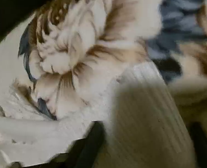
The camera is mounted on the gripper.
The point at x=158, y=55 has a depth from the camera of 0.116m.
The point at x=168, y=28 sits 0.110m from the camera.
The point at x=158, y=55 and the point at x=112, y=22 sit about 0.052m from each other.
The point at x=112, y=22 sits 0.139m from the camera.
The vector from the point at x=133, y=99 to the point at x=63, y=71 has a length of 0.089m.
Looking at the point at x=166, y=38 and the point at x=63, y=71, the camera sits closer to the point at x=166, y=38.
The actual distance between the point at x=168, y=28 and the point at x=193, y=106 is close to 0.058m.
